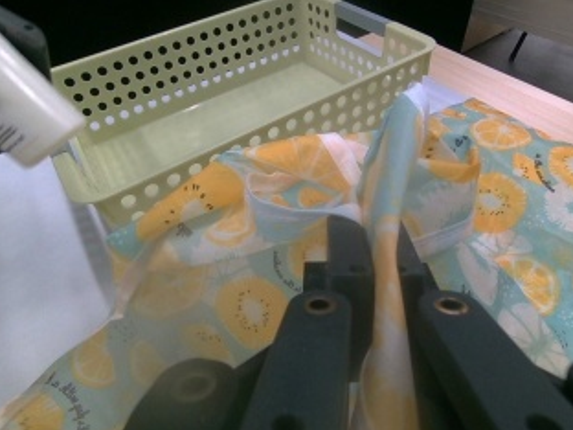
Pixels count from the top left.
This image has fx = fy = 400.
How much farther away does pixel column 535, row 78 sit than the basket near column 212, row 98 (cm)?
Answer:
Around 112 cm deeper.
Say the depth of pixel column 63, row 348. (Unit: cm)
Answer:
Roughly 28 cm from the viewpoint.
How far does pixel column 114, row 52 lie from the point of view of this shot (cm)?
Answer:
Maybe 39 cm.
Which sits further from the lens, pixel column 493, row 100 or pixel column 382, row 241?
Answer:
The more distant is pixel column 493, row 100.
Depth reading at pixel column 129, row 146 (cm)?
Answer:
Its depth is about 42 cm.
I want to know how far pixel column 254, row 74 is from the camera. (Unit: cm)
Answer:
Somewhere near 47 cm.
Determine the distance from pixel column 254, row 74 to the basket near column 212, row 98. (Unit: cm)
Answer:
Around 6 cm.
